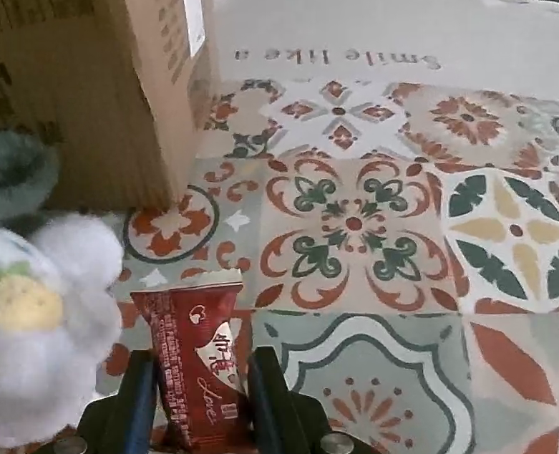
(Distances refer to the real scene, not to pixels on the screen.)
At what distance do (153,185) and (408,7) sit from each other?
0.367 metres

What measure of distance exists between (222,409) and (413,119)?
23.1 centimetres

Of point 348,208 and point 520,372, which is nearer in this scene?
point 520,372

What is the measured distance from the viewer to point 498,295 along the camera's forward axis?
0.187 metres

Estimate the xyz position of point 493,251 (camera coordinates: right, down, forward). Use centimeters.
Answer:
(10.9, 1.1, 20.4)

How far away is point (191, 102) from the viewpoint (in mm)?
228

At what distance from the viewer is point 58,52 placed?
0.488 feet

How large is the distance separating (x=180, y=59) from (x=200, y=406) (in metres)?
0.163

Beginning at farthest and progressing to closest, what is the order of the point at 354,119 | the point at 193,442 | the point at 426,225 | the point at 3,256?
the point at 354,119 → the point at 426,225 → the point at 3,256 → the point at 193,442

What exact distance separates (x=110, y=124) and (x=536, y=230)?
221 mm

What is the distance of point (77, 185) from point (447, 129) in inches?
8.87

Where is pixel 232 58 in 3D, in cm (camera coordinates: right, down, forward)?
(-3.4, -13.6, 33.7)

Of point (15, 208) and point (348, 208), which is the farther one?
point (348, 208)

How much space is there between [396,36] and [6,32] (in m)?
0.325

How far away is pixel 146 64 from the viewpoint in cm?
16.2

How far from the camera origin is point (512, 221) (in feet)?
0.709

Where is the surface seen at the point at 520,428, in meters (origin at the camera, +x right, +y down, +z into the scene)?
(0.101, 0.077, 0.145)

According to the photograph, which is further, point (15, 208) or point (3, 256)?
point (15, 208)

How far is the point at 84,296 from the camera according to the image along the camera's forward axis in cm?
14.0

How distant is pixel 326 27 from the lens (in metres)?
0.377

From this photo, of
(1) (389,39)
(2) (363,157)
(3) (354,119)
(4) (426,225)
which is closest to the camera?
(4) (426,225)

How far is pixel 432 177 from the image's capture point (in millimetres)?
239

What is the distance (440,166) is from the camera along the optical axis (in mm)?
245
